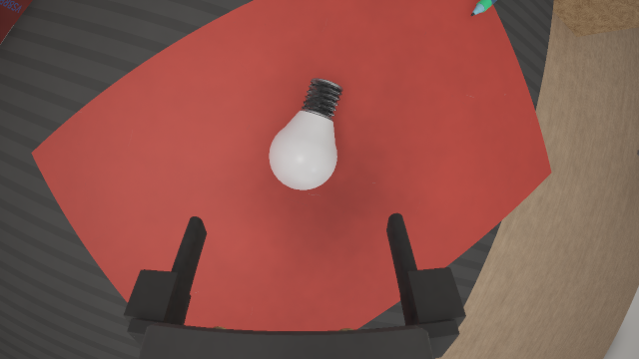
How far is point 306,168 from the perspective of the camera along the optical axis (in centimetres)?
21.0

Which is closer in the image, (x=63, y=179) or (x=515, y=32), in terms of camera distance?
(x=63, y=179)

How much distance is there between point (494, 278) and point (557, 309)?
0.944 m

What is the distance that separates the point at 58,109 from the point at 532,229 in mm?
1990

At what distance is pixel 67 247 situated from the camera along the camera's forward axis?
0.721 ft

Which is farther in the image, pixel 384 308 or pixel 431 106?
pixel 384 308

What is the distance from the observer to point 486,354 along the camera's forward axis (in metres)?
1.629

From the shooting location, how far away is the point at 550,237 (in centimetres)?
159.9

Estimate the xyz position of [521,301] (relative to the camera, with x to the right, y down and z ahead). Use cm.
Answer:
(125.8, 76.1, 162.3)

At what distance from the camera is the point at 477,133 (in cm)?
29.6

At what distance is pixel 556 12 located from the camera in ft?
4.472

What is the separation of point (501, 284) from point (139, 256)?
183.3 centimetres

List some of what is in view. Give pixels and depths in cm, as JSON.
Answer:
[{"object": "bulb", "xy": [309, 140], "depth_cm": 21.0}]

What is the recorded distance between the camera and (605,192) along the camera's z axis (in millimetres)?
1735

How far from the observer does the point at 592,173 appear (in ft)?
5.399

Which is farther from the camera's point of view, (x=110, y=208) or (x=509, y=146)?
(x=509, y=146)

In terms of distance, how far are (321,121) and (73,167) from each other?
20.9cm

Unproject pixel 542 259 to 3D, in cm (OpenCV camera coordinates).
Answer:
(138.1, 49.7, 161.1)
